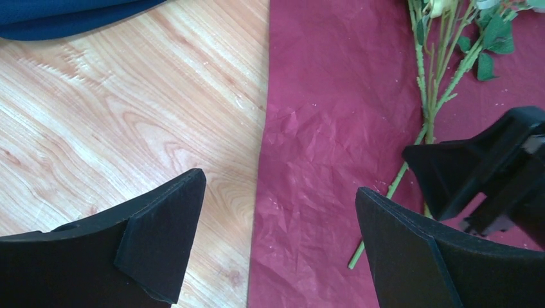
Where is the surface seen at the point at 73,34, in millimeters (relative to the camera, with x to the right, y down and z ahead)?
(-166, -100, 222)

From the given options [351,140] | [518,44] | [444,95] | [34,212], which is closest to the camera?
[34,212]

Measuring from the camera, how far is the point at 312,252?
26.3cm

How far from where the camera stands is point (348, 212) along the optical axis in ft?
0.91

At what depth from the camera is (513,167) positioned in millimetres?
172

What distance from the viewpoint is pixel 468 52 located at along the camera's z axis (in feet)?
1.03

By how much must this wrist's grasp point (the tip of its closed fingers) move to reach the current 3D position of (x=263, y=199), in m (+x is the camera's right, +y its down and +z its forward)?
(-0.012, 0.021, 0.107)

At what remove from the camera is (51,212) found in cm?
21.5

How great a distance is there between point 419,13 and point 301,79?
15.4cm

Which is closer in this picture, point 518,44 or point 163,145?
point 163,145

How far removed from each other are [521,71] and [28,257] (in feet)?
1.59

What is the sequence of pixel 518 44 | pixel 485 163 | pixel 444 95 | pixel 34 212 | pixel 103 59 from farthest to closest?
pixel 518 44 > pixel 444 95 > pixel 103 59 > pixel 34 212 > pixel 485 163

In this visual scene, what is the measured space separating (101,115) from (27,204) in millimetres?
87

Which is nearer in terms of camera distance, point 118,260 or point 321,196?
point 118,260

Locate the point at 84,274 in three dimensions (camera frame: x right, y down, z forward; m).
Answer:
(-0.044, 0.027, 0.062)

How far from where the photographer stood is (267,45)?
0.891ft

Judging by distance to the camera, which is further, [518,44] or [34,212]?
[518,44]

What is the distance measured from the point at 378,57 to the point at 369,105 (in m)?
0.06

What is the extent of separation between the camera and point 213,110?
0.830 ft

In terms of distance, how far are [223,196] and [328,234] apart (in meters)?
0.11

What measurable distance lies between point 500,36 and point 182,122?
1.243 ft

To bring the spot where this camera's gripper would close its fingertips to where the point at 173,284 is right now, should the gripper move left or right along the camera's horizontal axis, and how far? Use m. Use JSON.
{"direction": "left", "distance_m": 0.042}

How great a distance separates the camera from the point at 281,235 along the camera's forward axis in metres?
0.26

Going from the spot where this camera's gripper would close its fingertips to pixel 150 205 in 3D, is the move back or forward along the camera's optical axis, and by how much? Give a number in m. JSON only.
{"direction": "back", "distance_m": 0.049}

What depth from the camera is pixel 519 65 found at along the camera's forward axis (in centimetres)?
35.2

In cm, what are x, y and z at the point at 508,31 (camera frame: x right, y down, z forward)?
(28.3, -15.3, 33.5)

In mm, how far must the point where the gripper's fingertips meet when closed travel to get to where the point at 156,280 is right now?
71
